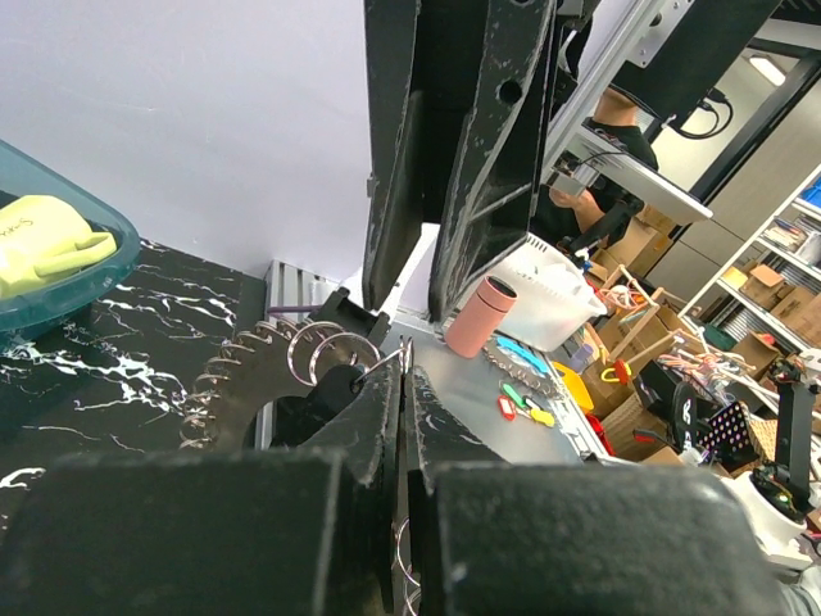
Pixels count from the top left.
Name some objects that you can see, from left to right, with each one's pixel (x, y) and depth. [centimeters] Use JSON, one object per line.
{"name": "yellow plastic object", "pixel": [44, 240], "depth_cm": 45.8}
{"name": "red clip", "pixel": [507, 408], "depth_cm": 78.2}
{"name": "yellow plastic object", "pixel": [544, 417], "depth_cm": 81.9}
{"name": "white plastic basket", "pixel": [554, 299], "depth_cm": 96.3}
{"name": "yellow plastic object", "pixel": [574, 383], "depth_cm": 265.5}
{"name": "cardboard box", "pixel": [757, 353], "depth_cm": 349.7}
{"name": "cardboard box", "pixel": [763, 285], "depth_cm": 363.0}
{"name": "cardboard box", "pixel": [798, 299], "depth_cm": 340.2}

